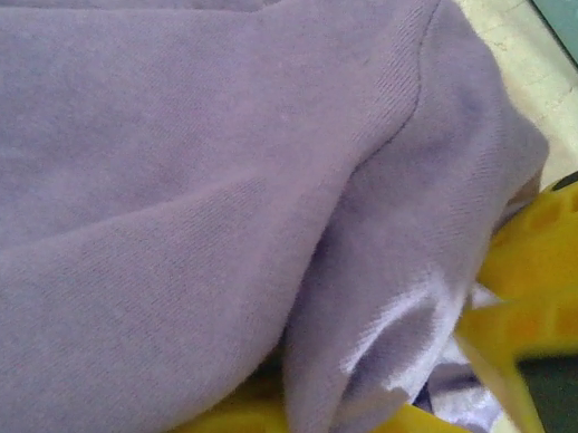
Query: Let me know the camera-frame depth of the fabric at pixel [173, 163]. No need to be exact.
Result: 9 centimetres
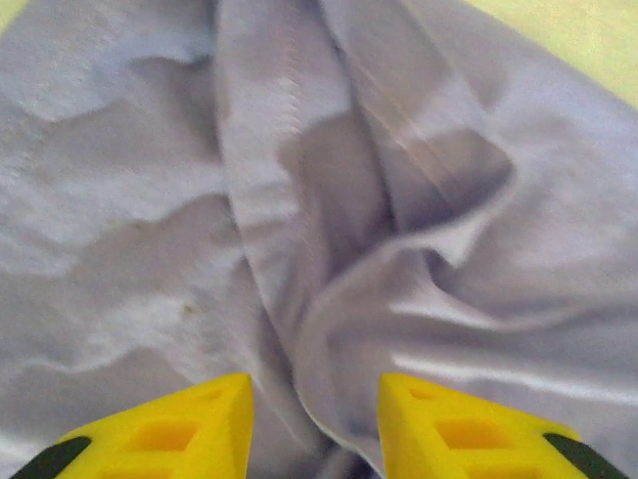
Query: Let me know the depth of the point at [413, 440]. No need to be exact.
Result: 6 centimetres
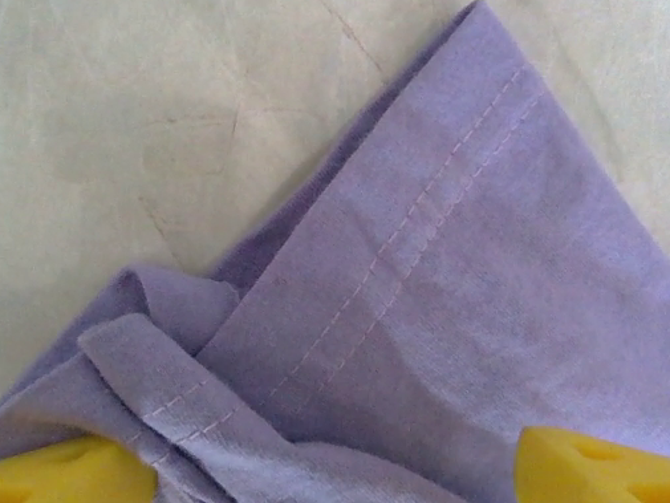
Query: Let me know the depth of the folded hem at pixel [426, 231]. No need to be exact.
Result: 11 centimetres
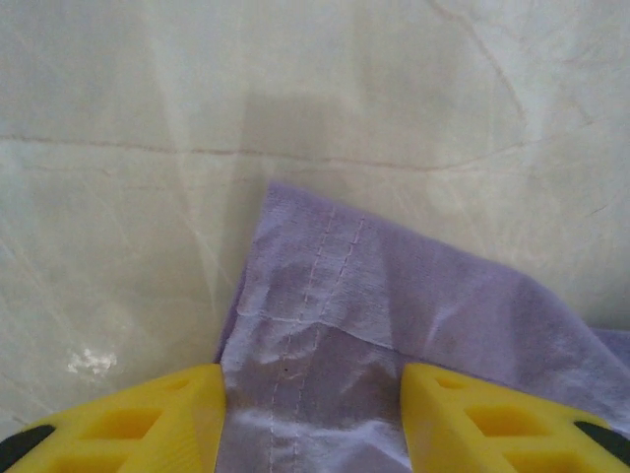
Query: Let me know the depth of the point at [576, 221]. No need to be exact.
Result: 10 centimetres
